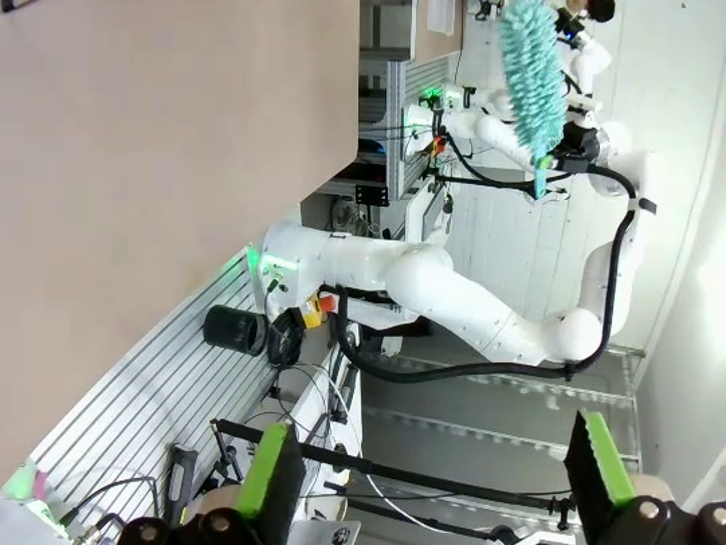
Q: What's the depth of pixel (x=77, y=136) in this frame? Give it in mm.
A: 394 mm
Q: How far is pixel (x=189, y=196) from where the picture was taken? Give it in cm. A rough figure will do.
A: 59 cm
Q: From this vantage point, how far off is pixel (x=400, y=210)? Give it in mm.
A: 2045 mm
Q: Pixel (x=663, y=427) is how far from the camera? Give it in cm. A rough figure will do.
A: 281 cm
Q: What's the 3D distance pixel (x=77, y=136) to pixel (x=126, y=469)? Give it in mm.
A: 537 mm
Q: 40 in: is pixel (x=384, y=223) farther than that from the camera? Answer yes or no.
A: Yes
